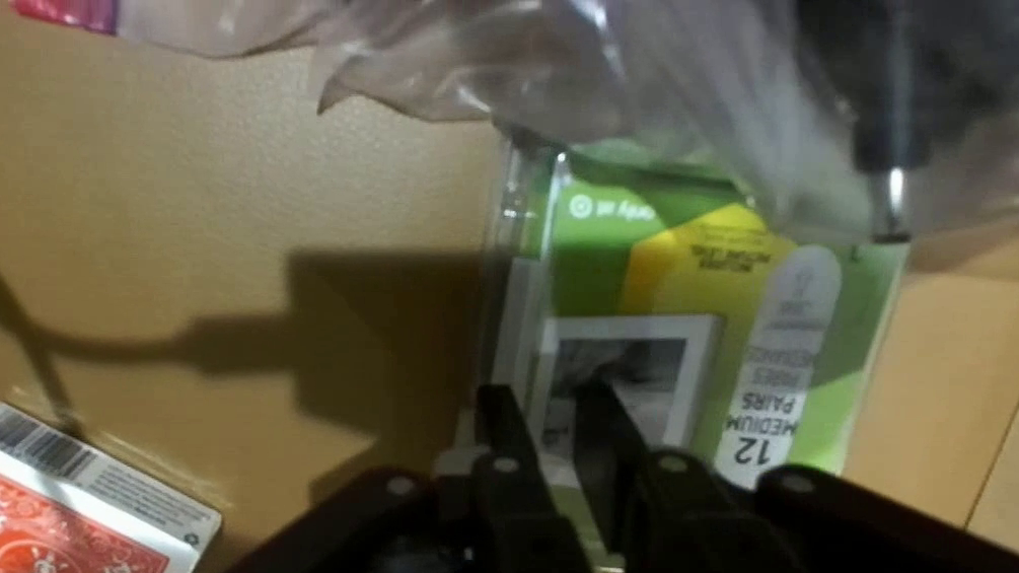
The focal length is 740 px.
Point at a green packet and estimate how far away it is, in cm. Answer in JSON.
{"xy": [672, 302], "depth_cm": 16.5}
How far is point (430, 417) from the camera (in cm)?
19.8
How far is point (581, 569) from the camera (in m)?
0.094
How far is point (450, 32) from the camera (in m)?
0.153
